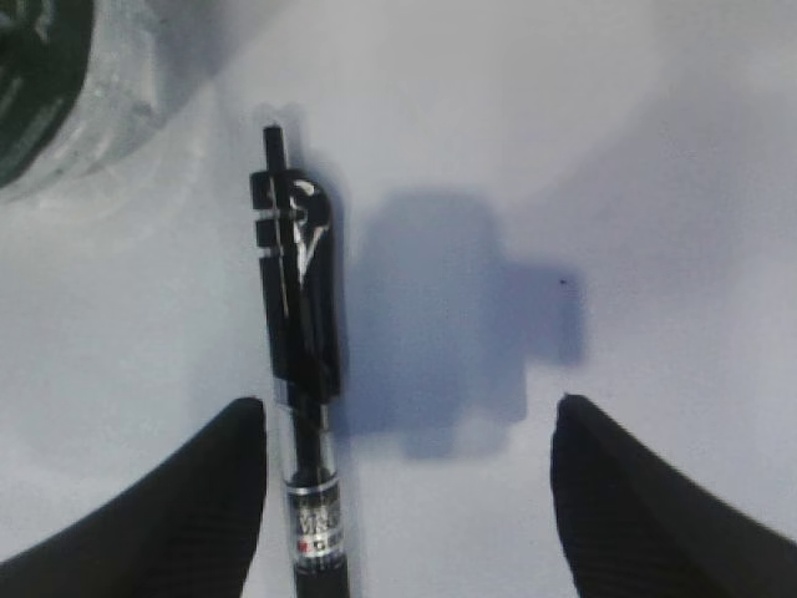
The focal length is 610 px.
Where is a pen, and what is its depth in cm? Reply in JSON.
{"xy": [294, 223], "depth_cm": 12.2}
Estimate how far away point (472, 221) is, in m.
0.131
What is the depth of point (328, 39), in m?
0.126
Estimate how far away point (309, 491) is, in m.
0.128
